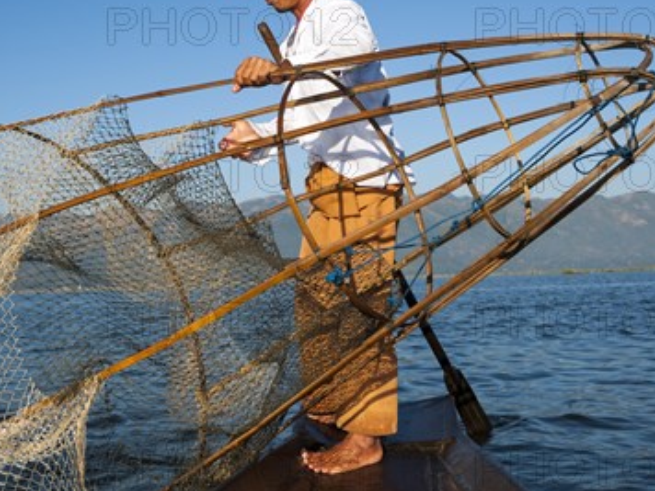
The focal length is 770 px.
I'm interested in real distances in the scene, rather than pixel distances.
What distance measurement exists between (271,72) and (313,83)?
48 centimetres

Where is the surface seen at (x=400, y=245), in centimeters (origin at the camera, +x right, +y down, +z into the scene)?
(34, 0, 372)

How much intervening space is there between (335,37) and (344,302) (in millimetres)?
1235

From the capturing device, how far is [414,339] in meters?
16.9

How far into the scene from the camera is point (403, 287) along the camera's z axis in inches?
173

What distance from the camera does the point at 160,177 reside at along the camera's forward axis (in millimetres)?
3660

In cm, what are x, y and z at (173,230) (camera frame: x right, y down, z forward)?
(-82, -8, 407)

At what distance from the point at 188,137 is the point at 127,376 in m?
1.25

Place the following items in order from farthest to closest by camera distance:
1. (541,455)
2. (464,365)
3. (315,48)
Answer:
(464,365), (541,455), (315,48)

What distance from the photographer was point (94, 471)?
5.08 metres

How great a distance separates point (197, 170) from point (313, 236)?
687mm

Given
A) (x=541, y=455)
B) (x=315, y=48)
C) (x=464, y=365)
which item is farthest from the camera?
(x=464, y=365)

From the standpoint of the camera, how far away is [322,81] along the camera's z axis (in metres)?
3.75

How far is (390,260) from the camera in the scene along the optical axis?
3875 millimetres

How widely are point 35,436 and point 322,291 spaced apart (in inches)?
58.2

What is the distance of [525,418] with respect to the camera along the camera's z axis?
753 centimetres

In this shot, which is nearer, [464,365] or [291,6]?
[291,6]

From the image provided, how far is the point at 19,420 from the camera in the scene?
3.51m

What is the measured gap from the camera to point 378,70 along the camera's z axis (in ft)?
12.5

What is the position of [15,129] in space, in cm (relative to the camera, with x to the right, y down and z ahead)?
(-154, -57, 373)

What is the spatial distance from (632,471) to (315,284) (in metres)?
3.29

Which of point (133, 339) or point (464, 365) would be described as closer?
point (133, 339)
